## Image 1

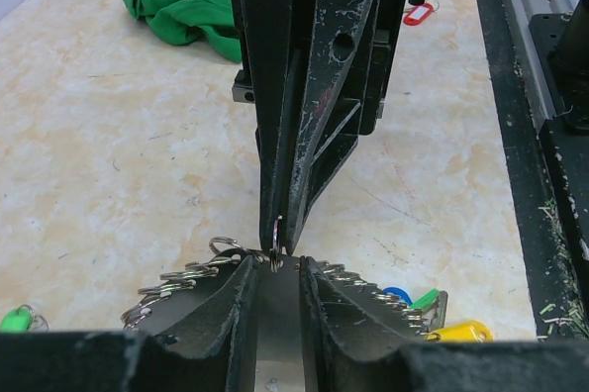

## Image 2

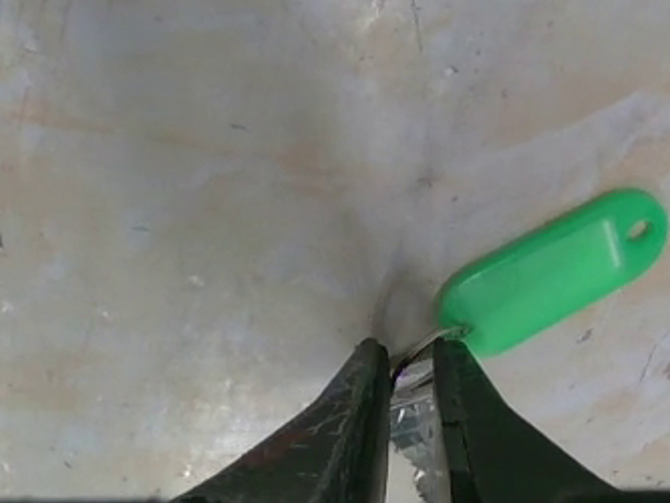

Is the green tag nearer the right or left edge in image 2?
right
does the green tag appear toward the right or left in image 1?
left
